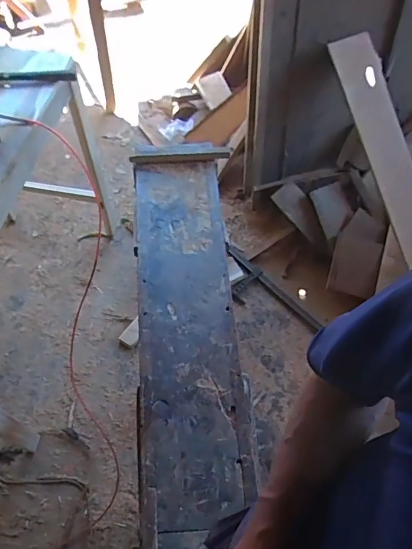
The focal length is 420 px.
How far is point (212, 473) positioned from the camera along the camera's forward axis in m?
0.901

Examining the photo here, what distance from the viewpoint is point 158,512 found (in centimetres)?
84.3

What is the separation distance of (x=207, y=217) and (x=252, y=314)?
52.2 centimetres

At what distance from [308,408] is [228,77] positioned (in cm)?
222.1

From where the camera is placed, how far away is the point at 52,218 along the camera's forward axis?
2.033 metres

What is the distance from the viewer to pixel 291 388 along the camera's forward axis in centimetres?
154.0

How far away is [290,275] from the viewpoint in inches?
72.10

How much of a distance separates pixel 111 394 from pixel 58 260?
714mm

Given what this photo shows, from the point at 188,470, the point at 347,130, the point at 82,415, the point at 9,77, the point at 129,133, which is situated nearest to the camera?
the point at 188,470

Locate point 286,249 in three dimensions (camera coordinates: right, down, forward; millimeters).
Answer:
(338, -94, 1844)

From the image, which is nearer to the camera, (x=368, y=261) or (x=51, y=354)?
(x=51, y=354)

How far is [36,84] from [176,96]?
1218 millimetres

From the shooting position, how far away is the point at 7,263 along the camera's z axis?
1.886 meters

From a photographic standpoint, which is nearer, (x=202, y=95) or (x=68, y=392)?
(x=68, y=392)

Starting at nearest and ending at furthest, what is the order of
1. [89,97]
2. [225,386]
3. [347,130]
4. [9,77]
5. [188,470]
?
[188,470]
[225,386]
[9,77]
[347,130]
[89,97]

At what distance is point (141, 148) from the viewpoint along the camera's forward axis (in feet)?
4.975

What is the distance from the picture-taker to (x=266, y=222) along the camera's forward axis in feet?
6.343

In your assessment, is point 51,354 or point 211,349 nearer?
point 211,349

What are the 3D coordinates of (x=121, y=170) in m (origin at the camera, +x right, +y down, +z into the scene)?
(-0.424, -0.497, 2.196)

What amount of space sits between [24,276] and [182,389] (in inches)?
44.75

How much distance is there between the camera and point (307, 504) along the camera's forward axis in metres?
0.414

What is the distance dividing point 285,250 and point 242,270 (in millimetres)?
200

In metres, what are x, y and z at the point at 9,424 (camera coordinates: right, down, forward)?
(-0.570, 0.433, 1.145)
